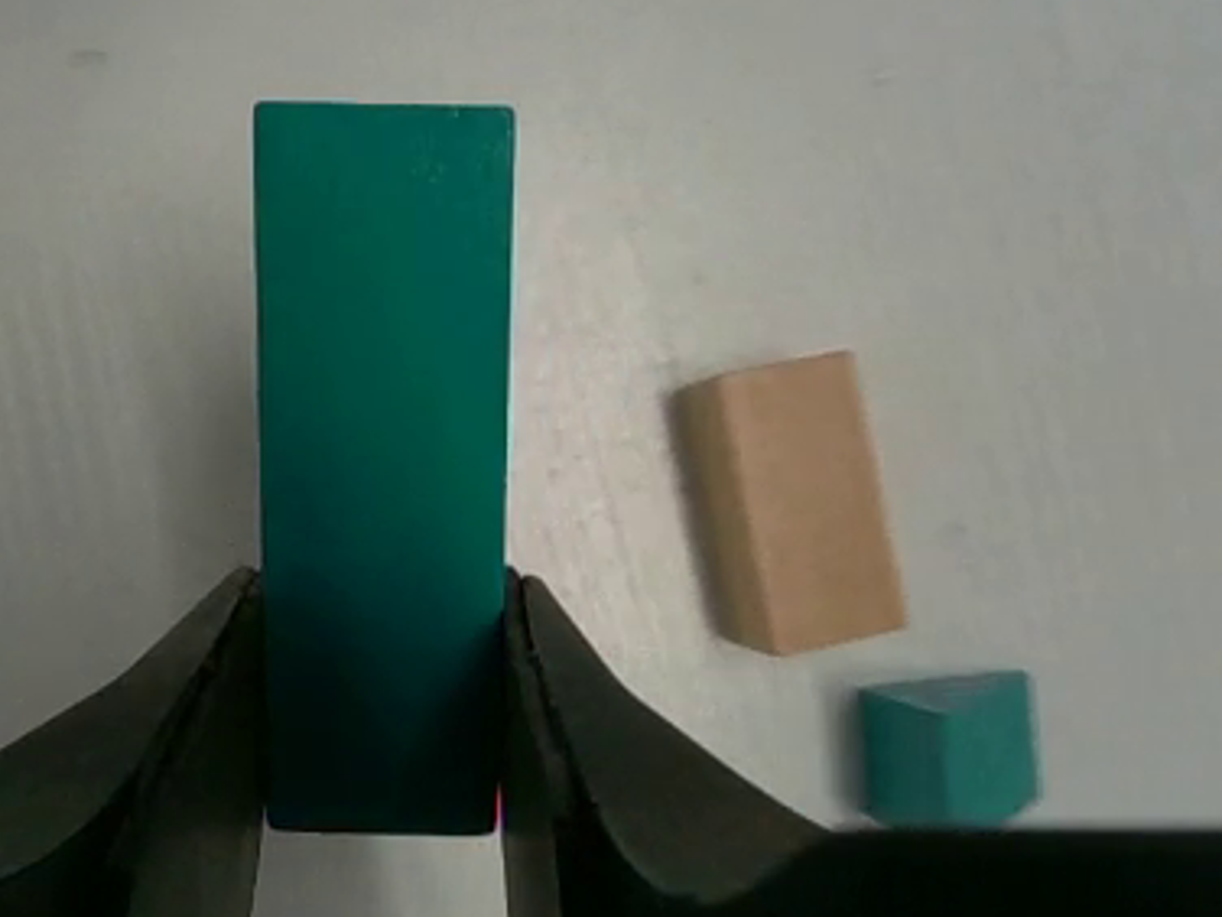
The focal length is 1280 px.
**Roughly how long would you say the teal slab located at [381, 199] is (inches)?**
3 inches

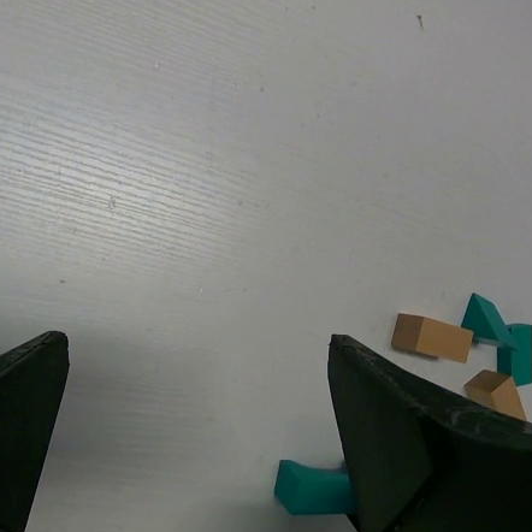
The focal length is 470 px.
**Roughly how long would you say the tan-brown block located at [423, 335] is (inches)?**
2 inches

